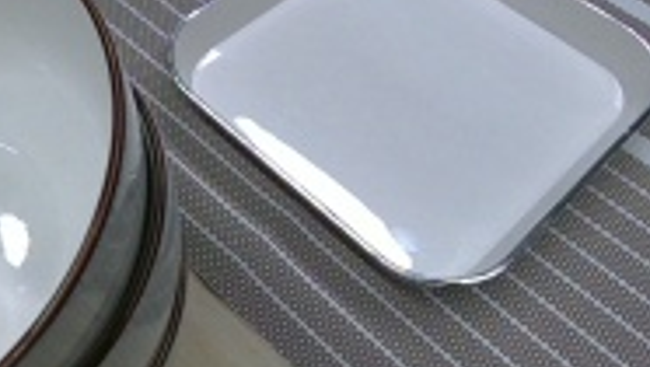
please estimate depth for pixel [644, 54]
Around 0.308 m

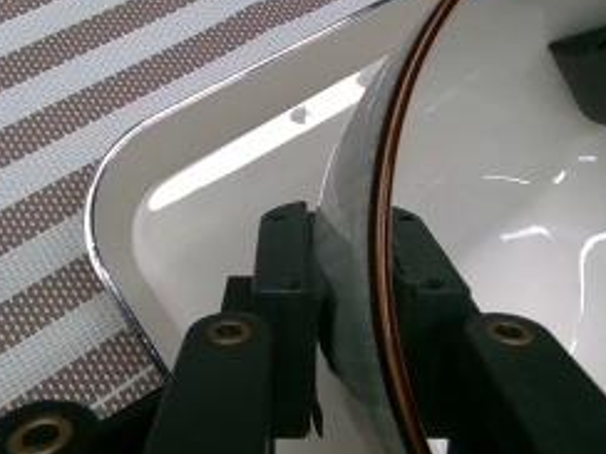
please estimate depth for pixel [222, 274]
Around 0.145 m

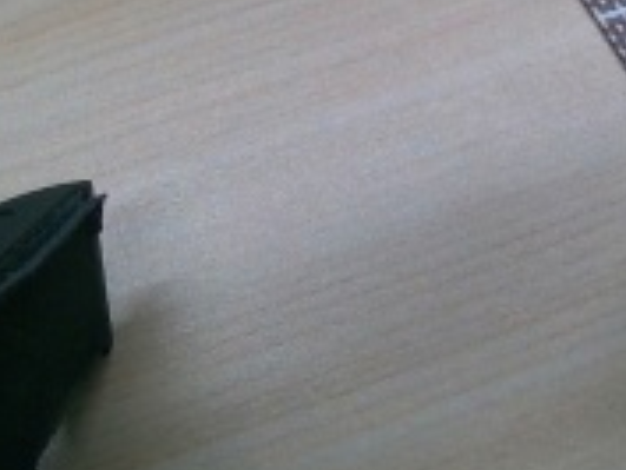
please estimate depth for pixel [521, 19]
Around 0.120 m

